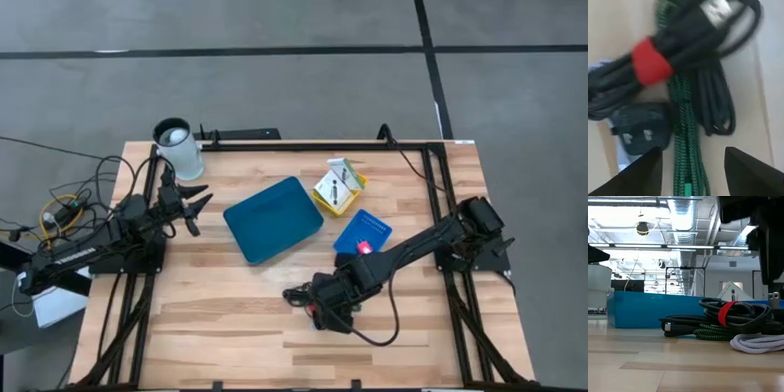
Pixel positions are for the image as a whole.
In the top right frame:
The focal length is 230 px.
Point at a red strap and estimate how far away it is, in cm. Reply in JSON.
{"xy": [650, 60], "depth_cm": 12.9}
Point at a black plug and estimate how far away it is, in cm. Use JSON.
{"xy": [641, 132], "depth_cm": 14.0}
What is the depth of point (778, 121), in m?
0.177
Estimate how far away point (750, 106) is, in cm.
17.6
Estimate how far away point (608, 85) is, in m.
0.137
